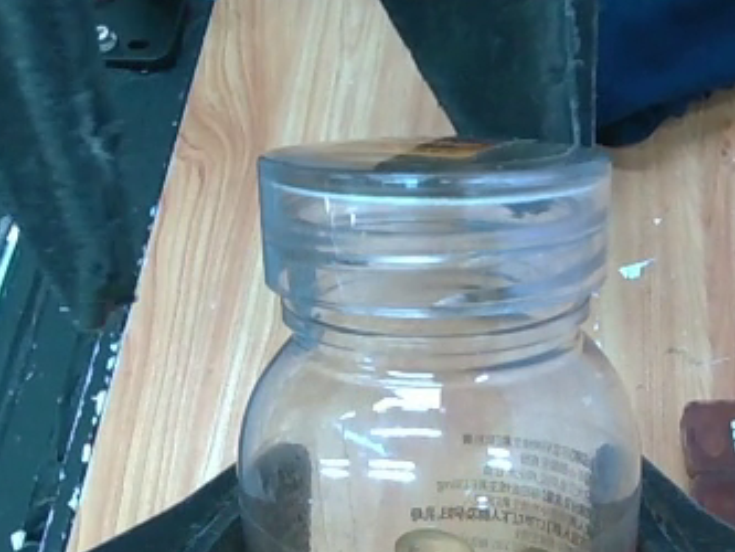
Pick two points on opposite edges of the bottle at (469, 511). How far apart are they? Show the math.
Physical span ~ 4.7 cm
Edge pixels: (241, 511), (638, 511)
Span in the image = 638 - 241 = 397 px
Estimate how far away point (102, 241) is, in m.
0.084
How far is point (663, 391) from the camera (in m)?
0.360
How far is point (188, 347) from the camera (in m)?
0.379
